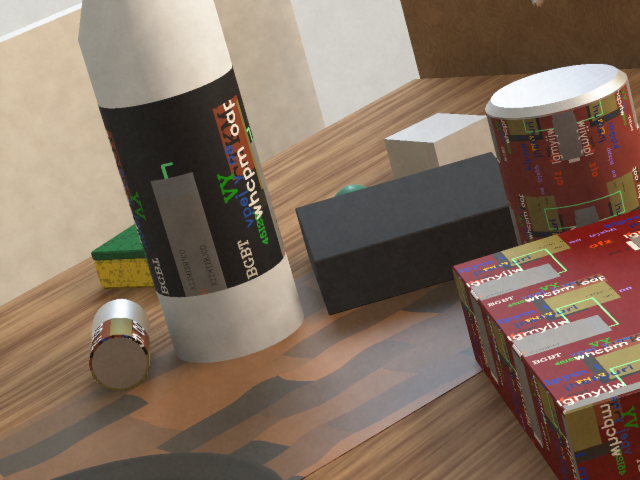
Measure the battery at (120,345) to the box at (406,232), straight line. A rough figure will do. -> approximately 171 mm
In terms of distance to the camera, which is greater: the block at (438,143) or the spot at (306,113)? -> the spot at (306,113)
Looking at this photo, what's the depth of the battery at (120,345)? A rough figure will do. -> approximately 994 mm
Say whether the box at (406,232) is located less than 2000 mm from the camera that shot this. -> yep
Depth of the can at (566,148) from the viewer? A rough figure will do. -> approximately 908 mm
What is the direct line distance between the block at (438,143) and the spot at (306,113)? A rough figure will do. -> approximately 425 mm
